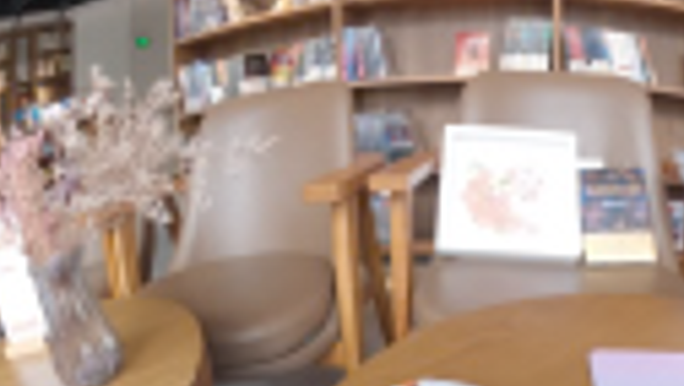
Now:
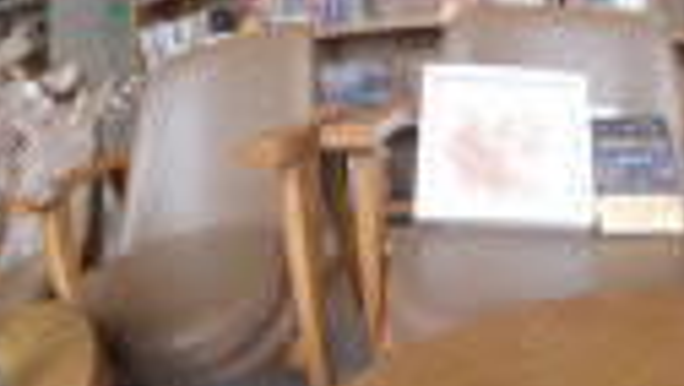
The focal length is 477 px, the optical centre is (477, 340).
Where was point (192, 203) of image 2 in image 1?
[244, 231]
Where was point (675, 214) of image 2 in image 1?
[648, 248]
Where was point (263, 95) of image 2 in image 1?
[308, 143]
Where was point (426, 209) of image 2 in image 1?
[445, 243]
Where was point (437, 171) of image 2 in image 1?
[454, 213]
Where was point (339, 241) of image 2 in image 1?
[368, 272]
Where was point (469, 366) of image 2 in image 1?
[478, 333]
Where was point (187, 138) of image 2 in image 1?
[240, 175]
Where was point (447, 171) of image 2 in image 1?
[462, 213]
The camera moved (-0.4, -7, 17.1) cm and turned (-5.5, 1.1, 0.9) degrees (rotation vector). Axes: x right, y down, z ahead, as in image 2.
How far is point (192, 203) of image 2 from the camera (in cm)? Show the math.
In image 1: (244, 231)
Lens distortion: too large to triangulate
Depth ≈ 79.7 cm
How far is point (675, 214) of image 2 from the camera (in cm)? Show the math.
In image 1: (648, 248)
Lens distortion: too large to triangulate
Depth ≈ 71.5 cm
